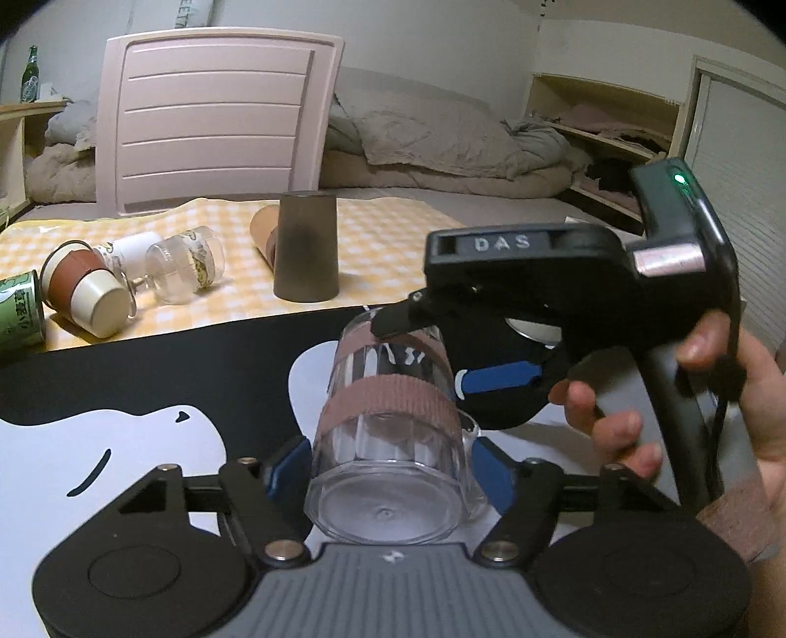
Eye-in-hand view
(1) Quick check: width of the dark tumbler, in mm? Roughly is fine. Use a full sentence.
Solution: To grasp the dark tumbler, the gripper must open about 66 mm.
(2) In this image, which is closer: the dark tumbler or the yellow checked cloth? Use a full sentence.
Solution: Between the dark tumbler and the yellow checked cloth, the lens is nearest to the dark tumbler.
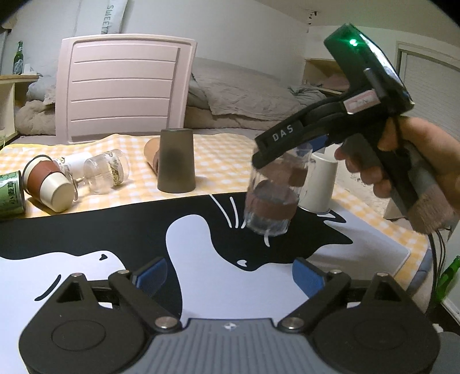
(3) Quick check: width of the dark grey cup at (176, 160), in mm? Roughly is fine. Use a full sentence.
Solution: To grasp the dark grey cup at (176, 160), the gripper must open about 68 mm.
(4) In this image, which is closer: the black-and-white cat mat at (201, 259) or the dark grey cup at (176, 160)? Use a full sentence.
Solution: Between the black-and-white cat mat and the dark grey cup at (176, 160), the lens is nearest to the black-and-white cat mat.
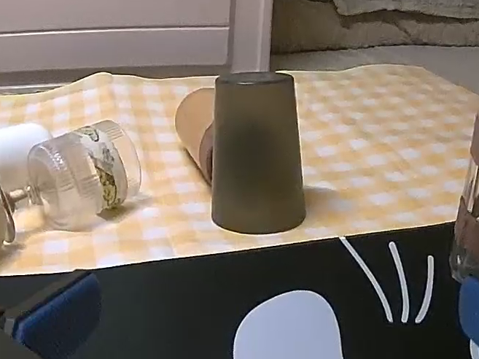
(5) In this image, which is closer: the dark grey cup at (258, 152) or the tan cup at (198, 130)? Use a full sentence.
Solution: Between the dark grey cup at (258, 152) and the tan cup at (198, 130), the lens is nearest to the dark grey cup.
